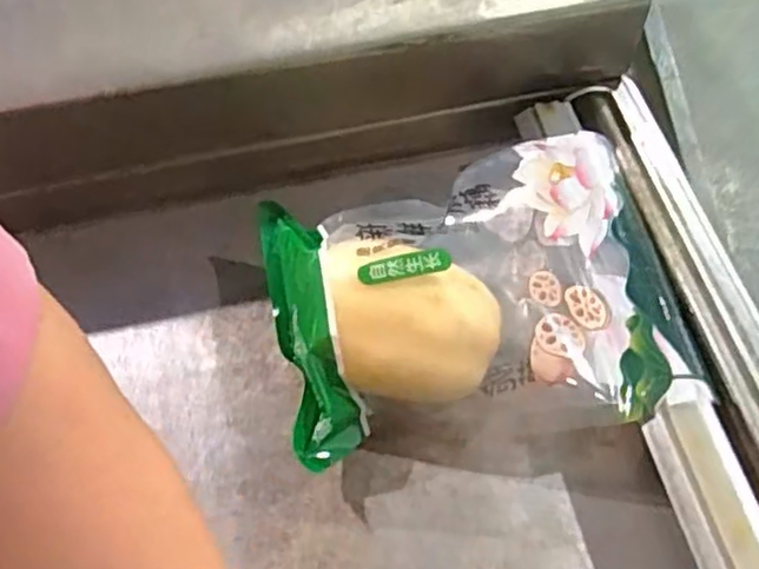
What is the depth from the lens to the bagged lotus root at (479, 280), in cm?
49.1
